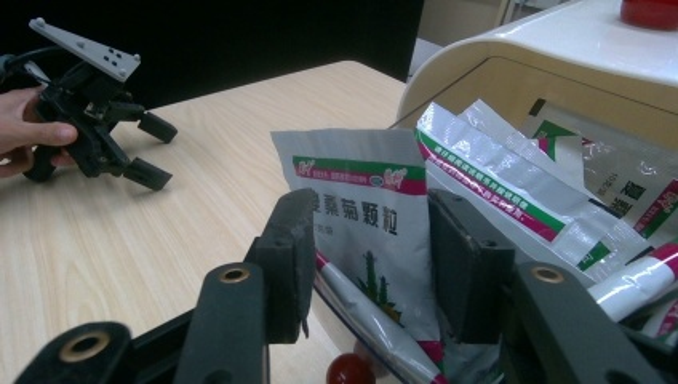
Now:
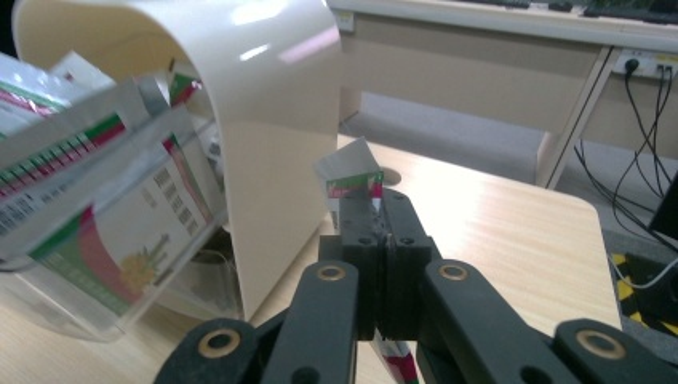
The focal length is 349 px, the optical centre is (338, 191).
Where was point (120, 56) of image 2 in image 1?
[470, 85]
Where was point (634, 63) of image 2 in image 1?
out of view
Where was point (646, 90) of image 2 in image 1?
out of view
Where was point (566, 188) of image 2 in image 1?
out of view
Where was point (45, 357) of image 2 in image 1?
[312, 370]
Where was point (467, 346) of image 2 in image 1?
on the gripper
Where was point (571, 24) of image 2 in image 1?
out of view
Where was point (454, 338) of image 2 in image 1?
on the gripper
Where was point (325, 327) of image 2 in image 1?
on the gripper
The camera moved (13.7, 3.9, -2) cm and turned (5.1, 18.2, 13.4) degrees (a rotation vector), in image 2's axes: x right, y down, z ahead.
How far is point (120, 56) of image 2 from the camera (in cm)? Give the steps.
Match in image 1: (470, 85)
Lens distortion: small
Corrected for the turn = (470, 85) rotated by (-5.1, -18.2, -13.4) degrees = (331, 110)
Disparity in x = 331 - 120 = 211 px
Pixels from centre = 331 - 338 = -7 px
Depth = (focal length * move right - pixels from centre * move ahead) / disparity = (349 * 13.7 - (-7) * (-2)) / 211 = (4781.3 - 14) / 211 = 4767.3 / 211 = 22.6 cm
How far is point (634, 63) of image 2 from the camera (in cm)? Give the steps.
Match in image 1: out of view, so can't triangulate
Estimated depth: about 114.8 cm
